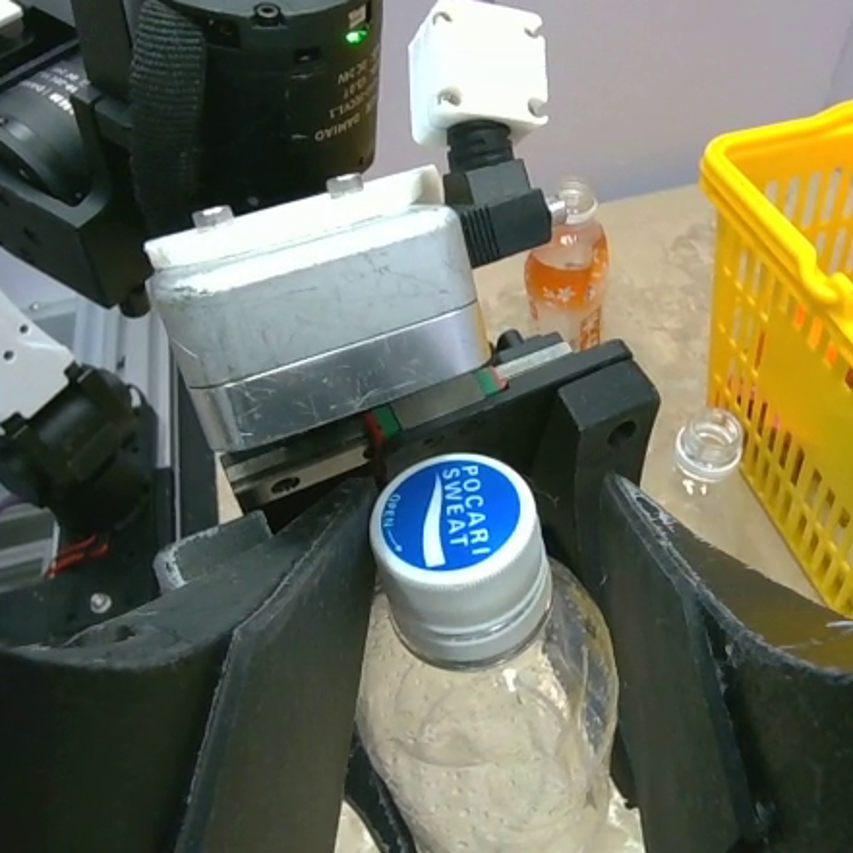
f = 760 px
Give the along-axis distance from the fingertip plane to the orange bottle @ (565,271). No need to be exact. 29 cm.
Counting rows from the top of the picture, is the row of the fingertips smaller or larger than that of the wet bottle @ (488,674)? Smaller.
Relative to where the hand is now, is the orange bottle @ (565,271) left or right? Right.
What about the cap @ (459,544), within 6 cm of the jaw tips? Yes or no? Yes.
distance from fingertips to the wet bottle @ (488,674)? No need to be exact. 3 cm.
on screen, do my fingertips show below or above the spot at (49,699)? Above.
